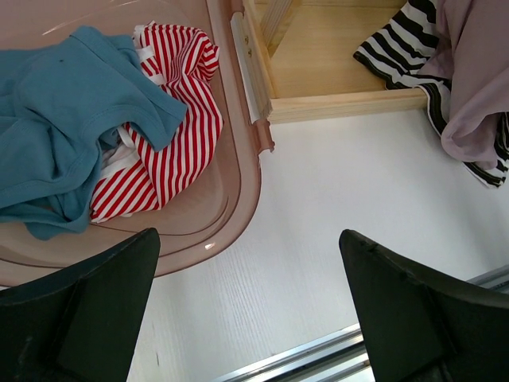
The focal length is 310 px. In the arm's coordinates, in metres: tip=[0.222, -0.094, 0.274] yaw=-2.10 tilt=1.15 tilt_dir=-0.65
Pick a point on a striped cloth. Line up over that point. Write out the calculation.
Striped cloth: pixel (183, 61)
Where the gripper would land: (207, 256)
Gap right in the image ≈ -0.039 m
Gap up in the image ≈ 0.216 m
Image right, in the arm's axes = (cos(yaw), sin(yaw)) = (cos(-2.10), sin(-2.10)) = (-0.505, -0.863)
Image up, in the arm's axes = (-sin(yaw), cos(yaw)) = (0.863, -0.505)
Move = gap right · image right + gap up · image up = -0.039 · (-0.505, -0.863) + 0.216 · (0.863, -0.505) = (0.206, -0.075) m
Goal = tip + move = (0.222, -0.094) + (0.206, -0.075) = (0.428, -0.169) m
Distance to move = √(0.206² + (-0.075)²) = 0.219 m
Lined up before moving (within 0.02 m)? 0.219 ≥ 0.02, so no
